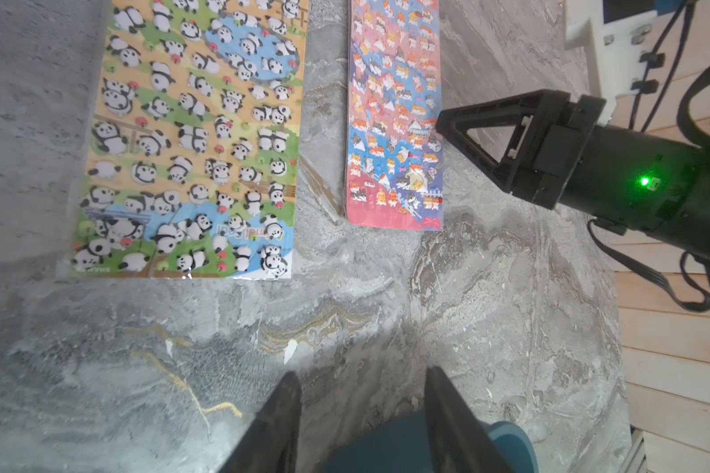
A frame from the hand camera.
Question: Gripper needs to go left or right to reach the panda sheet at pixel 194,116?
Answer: left

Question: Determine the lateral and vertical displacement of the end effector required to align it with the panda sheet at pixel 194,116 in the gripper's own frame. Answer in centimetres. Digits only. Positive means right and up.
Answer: (-8.8, 6.0)

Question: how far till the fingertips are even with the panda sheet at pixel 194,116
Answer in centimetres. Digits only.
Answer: 9.8

